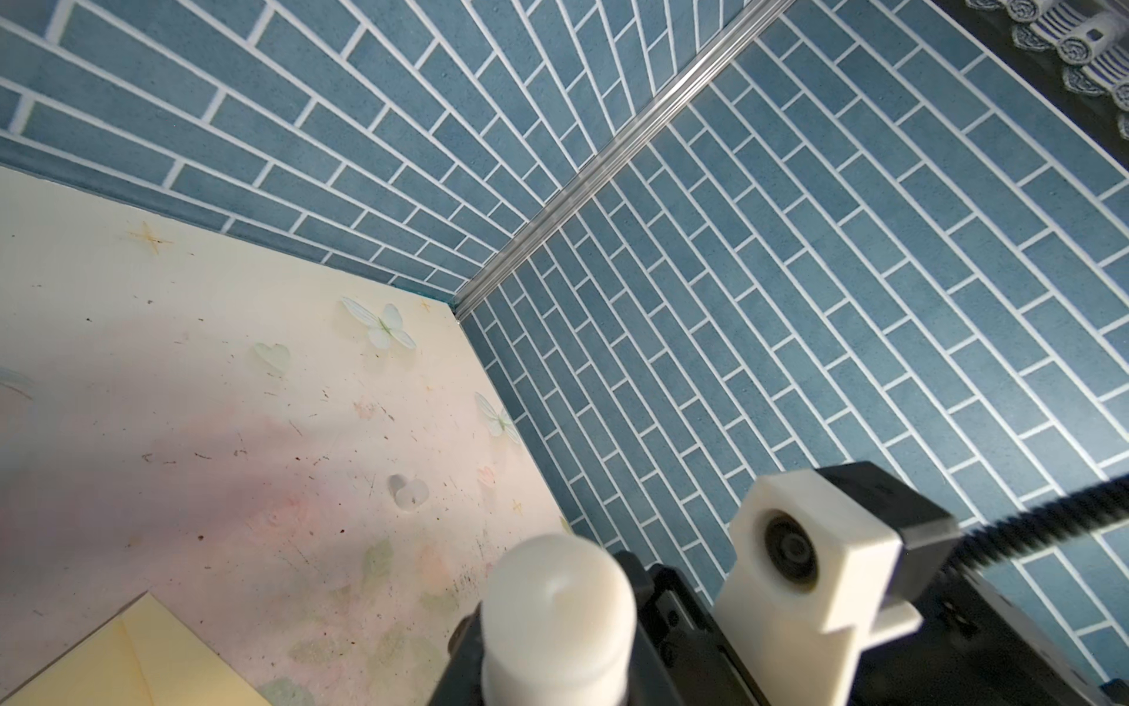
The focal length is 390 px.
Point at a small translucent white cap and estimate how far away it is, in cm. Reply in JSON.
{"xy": [558, 604], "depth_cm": 6.0}
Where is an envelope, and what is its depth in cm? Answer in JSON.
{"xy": [143, 663], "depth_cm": 21.9}
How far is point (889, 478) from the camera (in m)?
0.116
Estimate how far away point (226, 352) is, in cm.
36.0
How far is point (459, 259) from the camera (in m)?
0.731
